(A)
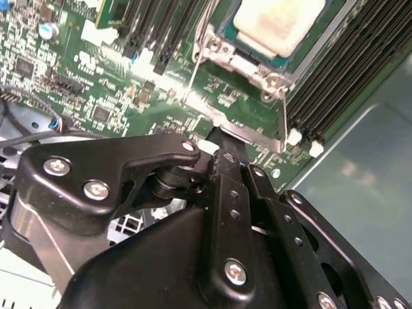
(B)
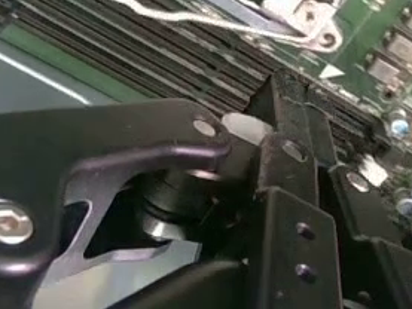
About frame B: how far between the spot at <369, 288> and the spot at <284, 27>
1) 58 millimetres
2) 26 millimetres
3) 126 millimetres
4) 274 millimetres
3
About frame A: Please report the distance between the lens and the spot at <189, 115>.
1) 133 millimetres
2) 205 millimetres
2
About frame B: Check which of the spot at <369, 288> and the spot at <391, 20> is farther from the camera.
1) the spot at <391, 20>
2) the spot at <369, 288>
1
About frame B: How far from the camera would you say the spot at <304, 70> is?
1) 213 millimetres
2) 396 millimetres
1
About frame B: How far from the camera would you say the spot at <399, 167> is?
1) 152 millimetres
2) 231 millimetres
2
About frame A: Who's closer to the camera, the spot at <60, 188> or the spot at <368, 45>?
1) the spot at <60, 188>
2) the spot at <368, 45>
1
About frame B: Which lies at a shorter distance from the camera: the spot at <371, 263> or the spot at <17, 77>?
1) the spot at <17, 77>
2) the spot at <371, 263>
2
